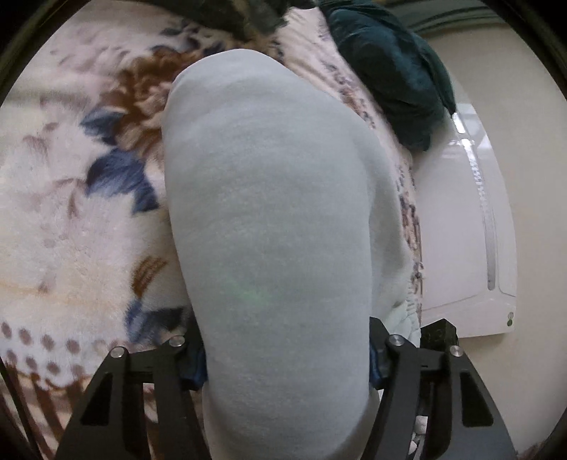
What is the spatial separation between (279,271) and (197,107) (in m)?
0.079

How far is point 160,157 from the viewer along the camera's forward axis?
131mm

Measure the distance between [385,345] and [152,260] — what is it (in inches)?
5.46

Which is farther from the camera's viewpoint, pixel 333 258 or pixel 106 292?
pixel 106 292

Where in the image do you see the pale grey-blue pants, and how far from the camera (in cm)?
[276, 226], 6.8 cm

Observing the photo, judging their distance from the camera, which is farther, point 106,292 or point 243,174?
point 106,292

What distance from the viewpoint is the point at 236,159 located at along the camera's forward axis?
70 millimetres

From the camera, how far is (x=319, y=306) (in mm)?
67

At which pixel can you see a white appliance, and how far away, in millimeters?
[460,230], 641 millimeters

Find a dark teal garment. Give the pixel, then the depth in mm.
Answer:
(389, 81), 484 mm

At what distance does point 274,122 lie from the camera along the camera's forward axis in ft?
0.241

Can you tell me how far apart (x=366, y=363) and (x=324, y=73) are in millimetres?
477

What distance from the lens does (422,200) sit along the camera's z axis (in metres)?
0.760

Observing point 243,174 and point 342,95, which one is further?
point 342,95

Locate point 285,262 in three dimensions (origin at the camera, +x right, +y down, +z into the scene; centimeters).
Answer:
(-0.1, 0.7, 6.7)

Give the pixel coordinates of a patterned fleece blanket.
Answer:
(71,219)

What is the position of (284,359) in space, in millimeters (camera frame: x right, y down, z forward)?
(-1, 38, 61)

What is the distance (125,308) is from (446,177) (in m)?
1.012

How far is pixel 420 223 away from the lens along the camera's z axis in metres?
0.756

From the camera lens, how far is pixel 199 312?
72 mm

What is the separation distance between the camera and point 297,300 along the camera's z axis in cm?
6.5
